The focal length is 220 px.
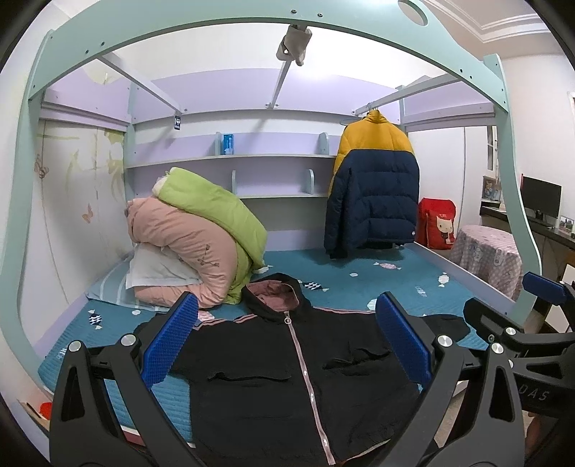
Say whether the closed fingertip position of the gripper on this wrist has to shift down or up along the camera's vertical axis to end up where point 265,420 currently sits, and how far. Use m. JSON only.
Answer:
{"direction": "down", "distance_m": 0.395}

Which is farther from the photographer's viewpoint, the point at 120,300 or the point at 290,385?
the point at 120,300

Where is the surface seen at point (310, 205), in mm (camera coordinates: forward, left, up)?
(1426, -145, 171)

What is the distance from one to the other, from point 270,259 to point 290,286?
19.75 inches

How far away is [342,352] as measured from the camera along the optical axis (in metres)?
0.59

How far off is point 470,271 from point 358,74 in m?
1.44

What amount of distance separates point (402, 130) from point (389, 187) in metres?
0.60

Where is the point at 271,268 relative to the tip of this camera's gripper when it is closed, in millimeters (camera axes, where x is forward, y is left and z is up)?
(1095, 92, -170)

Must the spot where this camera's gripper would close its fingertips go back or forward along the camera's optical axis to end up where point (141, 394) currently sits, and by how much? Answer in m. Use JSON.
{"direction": "back", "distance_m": 0.089}

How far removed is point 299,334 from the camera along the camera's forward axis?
69.0cm

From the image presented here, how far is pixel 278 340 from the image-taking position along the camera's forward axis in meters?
0.66

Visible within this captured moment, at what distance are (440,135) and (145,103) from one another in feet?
7.53

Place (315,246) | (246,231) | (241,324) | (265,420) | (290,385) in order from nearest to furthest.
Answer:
(265,420)
(290,385)
(241,324)
(246,231)
(315,246)

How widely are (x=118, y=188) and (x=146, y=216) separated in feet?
1.84

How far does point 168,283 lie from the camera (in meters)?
0.79

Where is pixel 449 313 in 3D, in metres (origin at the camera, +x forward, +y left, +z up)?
(0.716, -0.693, -0.352)

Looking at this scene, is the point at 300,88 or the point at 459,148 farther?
the point at 459,148

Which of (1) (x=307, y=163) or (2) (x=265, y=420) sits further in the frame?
(1) (x=307, y=163)

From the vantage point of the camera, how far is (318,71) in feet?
3.78

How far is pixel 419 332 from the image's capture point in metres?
0.07

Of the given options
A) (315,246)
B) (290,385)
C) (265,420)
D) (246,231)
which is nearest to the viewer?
(265,420)

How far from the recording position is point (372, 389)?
43.4 centimetres

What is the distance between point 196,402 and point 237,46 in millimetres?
1741

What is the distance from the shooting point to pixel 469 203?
5.262 feet

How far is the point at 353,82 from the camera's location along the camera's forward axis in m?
1.20

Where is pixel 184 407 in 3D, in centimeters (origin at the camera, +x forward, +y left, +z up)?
(38.5, 26.8, -45.1)

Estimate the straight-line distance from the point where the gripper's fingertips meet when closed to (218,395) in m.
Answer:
0.50
